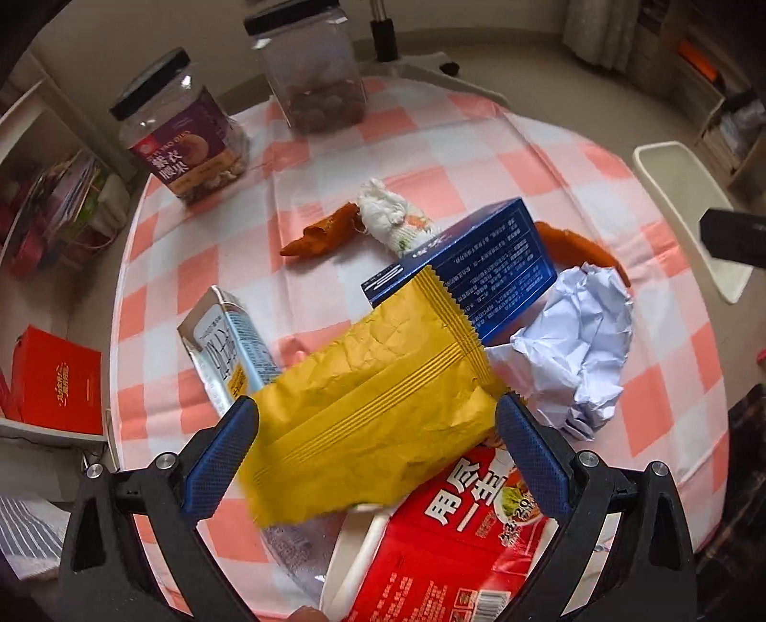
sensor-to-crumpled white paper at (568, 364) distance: 115 millimeters
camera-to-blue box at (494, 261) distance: 144 millimeters
